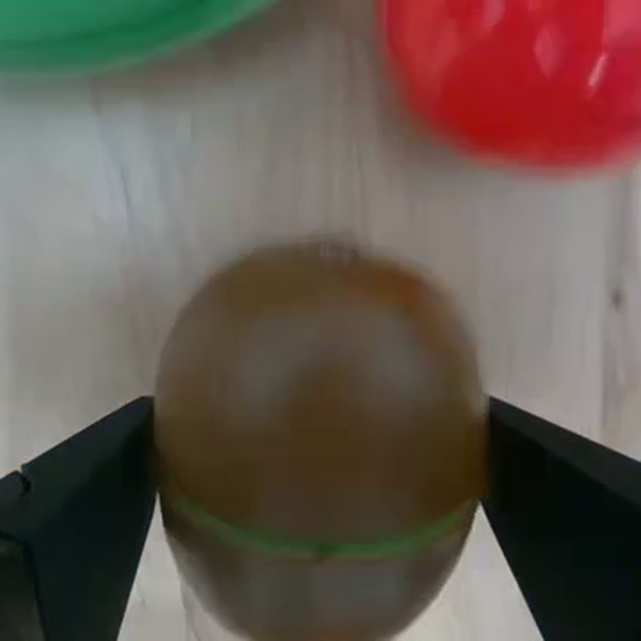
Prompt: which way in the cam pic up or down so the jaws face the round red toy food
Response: up

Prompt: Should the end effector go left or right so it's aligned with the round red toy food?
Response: right

